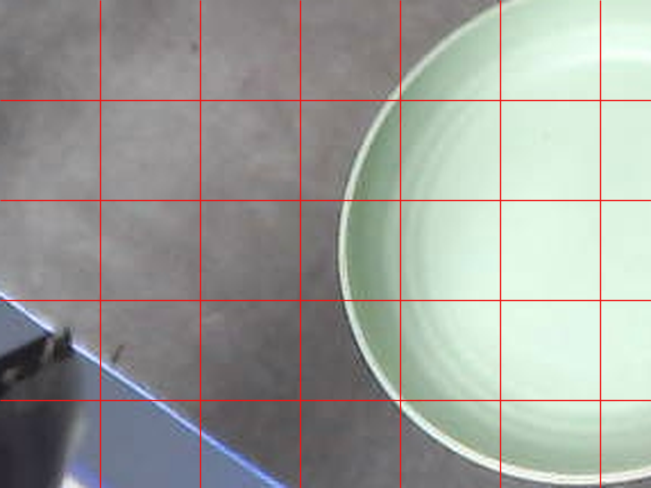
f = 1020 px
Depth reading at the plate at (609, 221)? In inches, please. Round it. 15 in
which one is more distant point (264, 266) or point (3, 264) point (3, 264)
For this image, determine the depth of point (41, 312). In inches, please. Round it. 20 in
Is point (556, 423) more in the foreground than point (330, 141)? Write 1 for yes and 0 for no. 1
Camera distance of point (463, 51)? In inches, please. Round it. 17 in
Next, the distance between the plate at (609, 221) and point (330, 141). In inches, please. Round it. 5 in
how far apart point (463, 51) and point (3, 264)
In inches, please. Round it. 10 in
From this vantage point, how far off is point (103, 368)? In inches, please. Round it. 19 in
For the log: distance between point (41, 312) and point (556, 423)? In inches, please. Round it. 10 in
